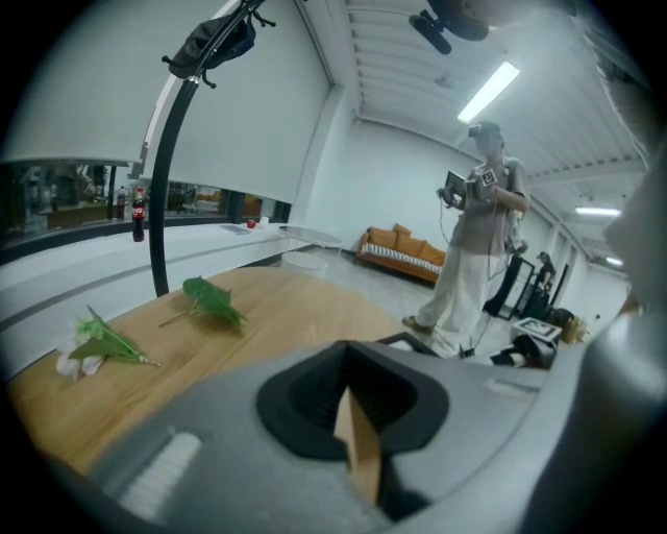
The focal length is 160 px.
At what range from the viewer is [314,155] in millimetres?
1839

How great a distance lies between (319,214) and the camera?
8.293 ft

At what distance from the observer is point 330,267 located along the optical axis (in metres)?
2.104

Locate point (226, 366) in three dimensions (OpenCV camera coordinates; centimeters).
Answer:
(-15.1, 13.2, 15.7)

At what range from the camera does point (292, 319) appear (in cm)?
29.1

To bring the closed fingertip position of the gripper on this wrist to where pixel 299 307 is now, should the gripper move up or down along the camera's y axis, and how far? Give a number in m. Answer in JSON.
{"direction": "down", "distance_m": 0.040}

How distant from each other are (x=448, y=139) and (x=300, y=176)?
289.4cm

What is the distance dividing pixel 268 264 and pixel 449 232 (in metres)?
3.168

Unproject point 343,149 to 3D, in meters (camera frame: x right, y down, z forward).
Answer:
(0.005, -2.120, 2.525)

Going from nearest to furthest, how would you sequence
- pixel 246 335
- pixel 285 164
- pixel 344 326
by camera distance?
pixel 246 335 → pixel 344 326 → pixel 285 164

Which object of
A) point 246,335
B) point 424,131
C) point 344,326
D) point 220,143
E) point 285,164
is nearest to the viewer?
point 246,335

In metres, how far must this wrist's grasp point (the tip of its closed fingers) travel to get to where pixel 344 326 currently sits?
0.224

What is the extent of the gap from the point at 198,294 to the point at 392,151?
134.28 inches

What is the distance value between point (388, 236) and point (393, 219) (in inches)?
14.67

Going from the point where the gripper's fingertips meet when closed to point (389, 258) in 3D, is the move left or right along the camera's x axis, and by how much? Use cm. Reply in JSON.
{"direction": "right", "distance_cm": 70.5}

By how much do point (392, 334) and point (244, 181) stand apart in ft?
4.759

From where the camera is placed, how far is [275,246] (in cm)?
157.3

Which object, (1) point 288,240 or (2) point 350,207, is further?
(2) point 350,207

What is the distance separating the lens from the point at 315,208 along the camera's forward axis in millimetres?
2264

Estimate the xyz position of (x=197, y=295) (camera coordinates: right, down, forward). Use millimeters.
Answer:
(-250, 53, 213)

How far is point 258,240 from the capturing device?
1.267 metres

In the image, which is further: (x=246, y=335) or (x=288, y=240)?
(x=288, y=240)

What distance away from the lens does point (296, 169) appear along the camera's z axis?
5.765ft

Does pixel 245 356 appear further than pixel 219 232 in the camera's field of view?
No

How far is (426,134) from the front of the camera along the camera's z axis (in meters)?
2.263

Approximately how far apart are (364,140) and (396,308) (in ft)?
9.873

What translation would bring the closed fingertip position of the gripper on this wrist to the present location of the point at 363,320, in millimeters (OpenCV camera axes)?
(40, 79, 251)
